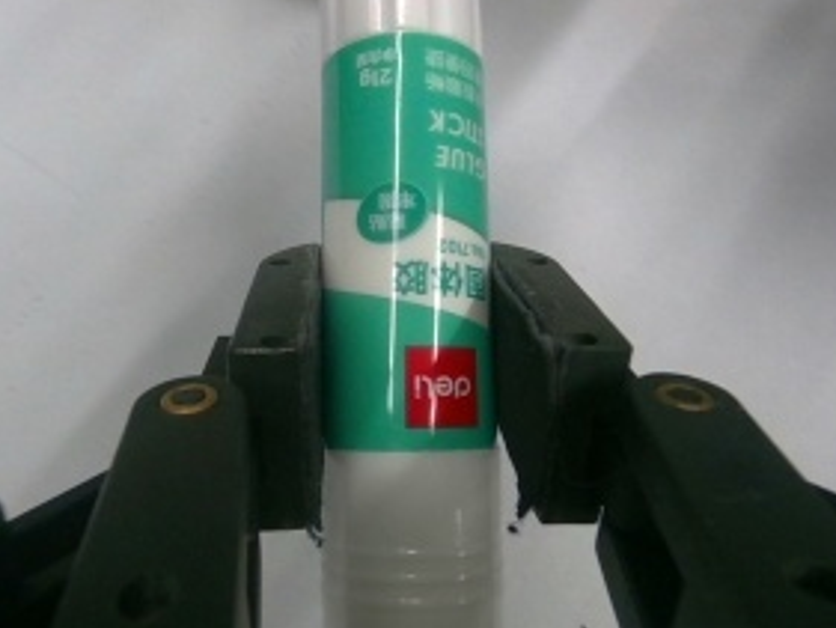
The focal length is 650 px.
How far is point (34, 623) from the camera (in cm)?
6.1
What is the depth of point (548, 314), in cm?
8.0
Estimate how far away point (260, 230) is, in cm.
15.0
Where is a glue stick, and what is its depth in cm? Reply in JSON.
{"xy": [409, 564], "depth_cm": 8.0}
